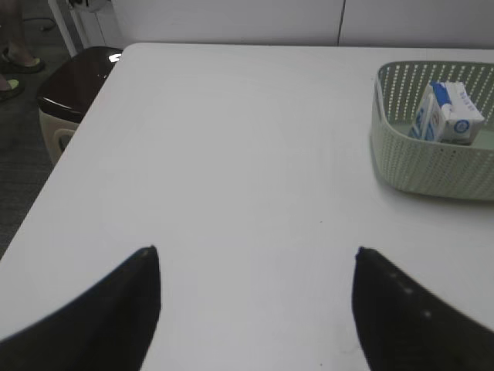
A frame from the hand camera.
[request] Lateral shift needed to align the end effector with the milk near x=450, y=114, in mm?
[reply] 192 millimeters right
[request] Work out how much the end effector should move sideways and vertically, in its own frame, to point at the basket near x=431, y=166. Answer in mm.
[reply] 173 millimeters right and 50 millimeters down
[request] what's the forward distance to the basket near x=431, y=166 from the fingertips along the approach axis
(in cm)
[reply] about 24.7 centimeters
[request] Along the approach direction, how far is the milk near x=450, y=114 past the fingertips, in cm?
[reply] about 26.9 centimeters
